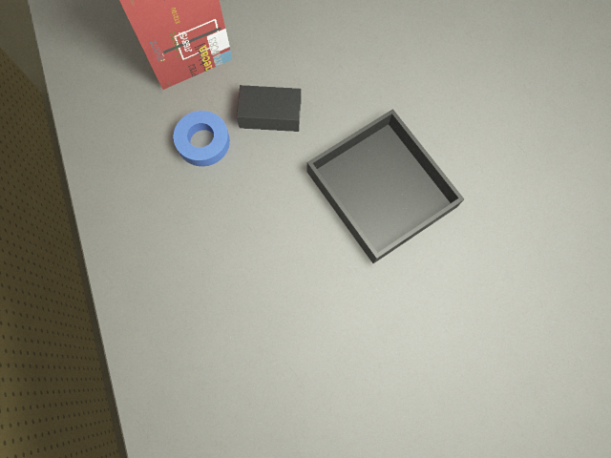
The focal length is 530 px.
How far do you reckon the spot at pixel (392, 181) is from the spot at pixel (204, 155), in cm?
23

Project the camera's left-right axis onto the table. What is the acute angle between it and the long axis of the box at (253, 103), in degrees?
4

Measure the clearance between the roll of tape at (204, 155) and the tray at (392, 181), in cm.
10

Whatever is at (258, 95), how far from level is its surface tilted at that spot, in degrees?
0

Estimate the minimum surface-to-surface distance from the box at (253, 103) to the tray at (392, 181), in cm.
5

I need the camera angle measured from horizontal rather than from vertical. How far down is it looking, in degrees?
74

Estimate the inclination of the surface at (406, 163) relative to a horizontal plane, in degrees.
0

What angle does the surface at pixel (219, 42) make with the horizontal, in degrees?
90

